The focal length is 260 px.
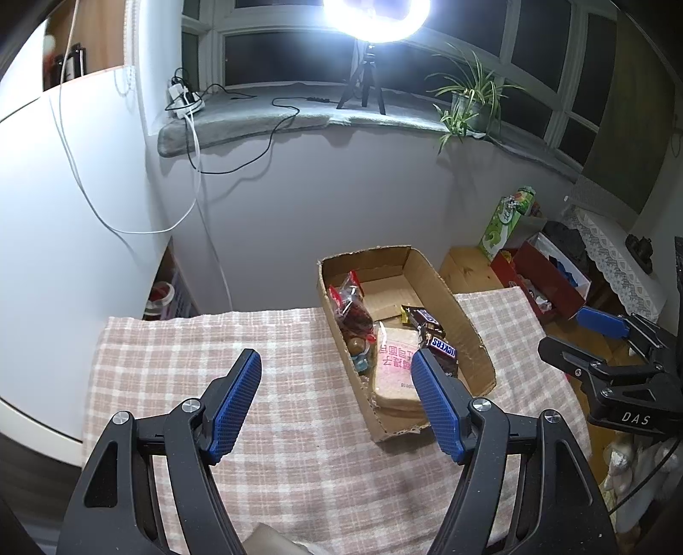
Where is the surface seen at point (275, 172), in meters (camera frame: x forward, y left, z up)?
(0.614, 0.156, 0.283)

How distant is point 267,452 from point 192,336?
196 mm

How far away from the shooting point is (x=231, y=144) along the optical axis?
53.2 centimetres

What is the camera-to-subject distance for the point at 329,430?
279mm

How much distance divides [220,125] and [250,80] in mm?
794

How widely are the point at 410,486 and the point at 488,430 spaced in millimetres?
260

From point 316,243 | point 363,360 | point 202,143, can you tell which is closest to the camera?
point 363,360

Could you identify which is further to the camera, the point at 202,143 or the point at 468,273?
the point at 468,273

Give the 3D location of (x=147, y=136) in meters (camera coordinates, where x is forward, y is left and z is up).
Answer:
(0.441, 0.462, 0.359)

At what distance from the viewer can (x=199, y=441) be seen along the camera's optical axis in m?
0.062

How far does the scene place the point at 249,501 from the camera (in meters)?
0.205

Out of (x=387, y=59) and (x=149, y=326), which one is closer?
(x=149, y=326)

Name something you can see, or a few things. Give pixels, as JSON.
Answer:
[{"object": "ring light", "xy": [376, 16]}]

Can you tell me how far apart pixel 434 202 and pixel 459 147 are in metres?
0.202

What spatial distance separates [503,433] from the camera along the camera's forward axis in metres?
0.059

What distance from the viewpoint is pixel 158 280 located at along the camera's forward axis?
0.695 m

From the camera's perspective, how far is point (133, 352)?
0.987ft

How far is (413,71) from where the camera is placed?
1.010 m
